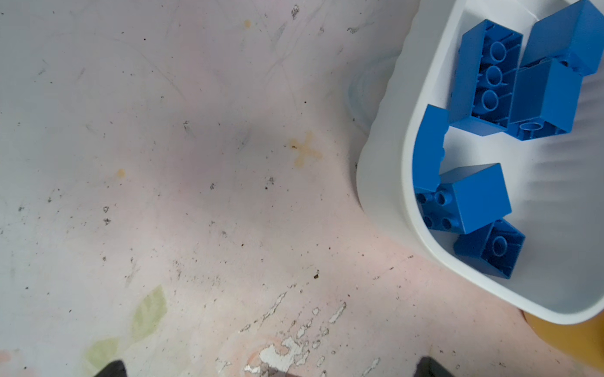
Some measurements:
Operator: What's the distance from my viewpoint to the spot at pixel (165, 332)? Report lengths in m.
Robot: approximately 0.159 meters
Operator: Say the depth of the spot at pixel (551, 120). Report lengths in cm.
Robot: approximately 21.8 centimeters
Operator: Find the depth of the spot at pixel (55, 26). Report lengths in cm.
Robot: approximately 14.7 centimeters
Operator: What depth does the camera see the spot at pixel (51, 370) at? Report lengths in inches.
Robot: approximately 5.4 inches
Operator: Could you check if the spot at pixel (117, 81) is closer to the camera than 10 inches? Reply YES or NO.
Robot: YES
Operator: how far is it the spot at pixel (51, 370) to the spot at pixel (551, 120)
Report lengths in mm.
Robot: approximately 336 millimeters
